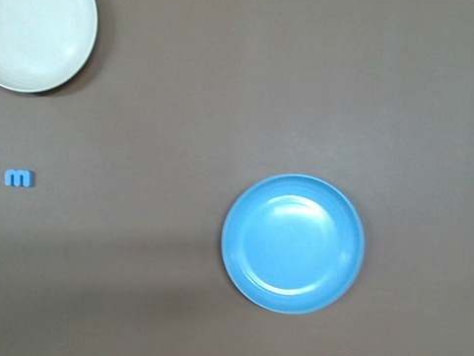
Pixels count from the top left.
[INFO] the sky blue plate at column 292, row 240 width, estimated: 19.9cm.
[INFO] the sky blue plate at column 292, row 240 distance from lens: 55.3cm.
